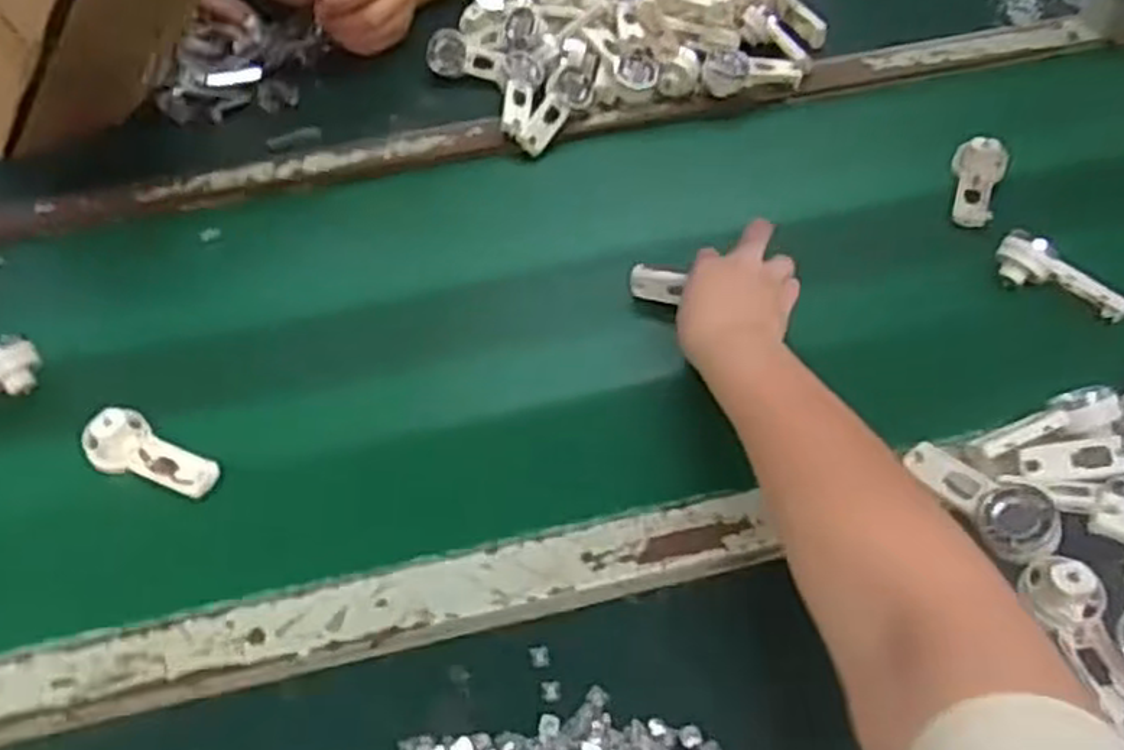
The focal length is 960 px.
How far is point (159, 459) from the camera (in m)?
0.60
